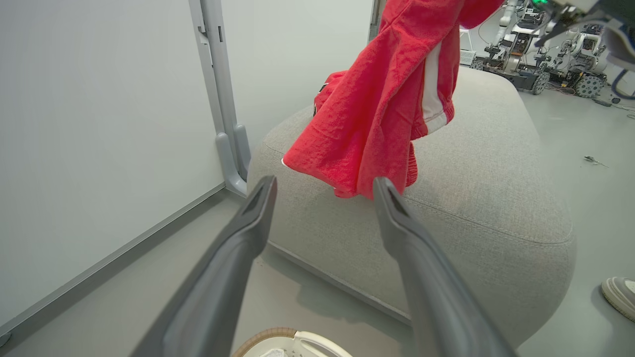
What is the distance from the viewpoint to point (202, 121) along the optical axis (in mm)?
622

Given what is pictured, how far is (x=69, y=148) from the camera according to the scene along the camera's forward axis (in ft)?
1.36

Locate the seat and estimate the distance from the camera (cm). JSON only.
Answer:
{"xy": [486, 198], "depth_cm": 32.1}

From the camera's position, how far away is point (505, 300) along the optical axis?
0.30m

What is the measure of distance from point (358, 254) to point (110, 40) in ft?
1.89

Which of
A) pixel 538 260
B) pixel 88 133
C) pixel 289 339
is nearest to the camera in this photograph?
pixel 538 260

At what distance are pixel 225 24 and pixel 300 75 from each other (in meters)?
0.35

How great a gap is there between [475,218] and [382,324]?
0.30 meters

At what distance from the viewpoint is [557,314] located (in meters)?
0.49

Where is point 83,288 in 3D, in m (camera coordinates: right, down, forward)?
(-0.522, 0.223, 0.505)

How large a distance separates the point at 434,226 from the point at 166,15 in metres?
0.63

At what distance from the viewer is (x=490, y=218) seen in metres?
0.31

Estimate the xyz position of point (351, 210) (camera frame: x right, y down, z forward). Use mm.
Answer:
(53, 35, 377)

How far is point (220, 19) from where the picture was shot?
0.57 m

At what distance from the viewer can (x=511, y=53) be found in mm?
1855

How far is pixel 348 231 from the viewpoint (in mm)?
390

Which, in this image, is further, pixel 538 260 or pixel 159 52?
pixel 159 52

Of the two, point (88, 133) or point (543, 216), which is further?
point (88, 133)

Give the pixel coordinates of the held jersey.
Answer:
[386,98]

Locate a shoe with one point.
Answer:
(619, 295)
